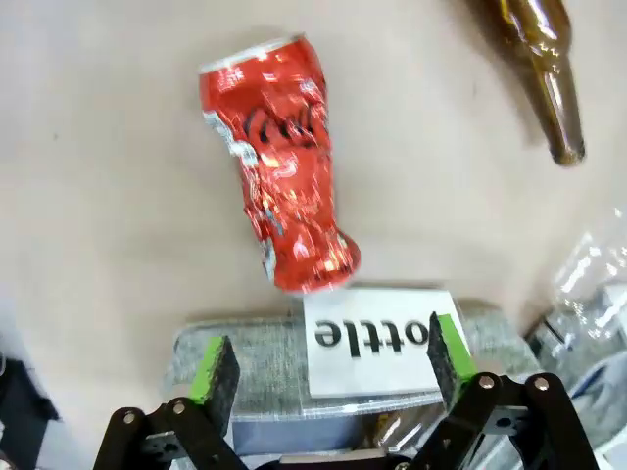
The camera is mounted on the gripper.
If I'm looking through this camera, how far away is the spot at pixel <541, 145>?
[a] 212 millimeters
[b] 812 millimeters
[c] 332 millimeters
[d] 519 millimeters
[a]
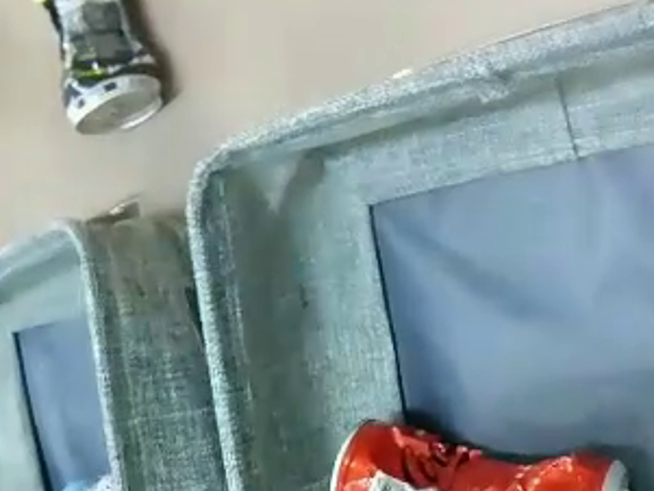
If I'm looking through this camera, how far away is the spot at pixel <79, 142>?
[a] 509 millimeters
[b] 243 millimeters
[a]
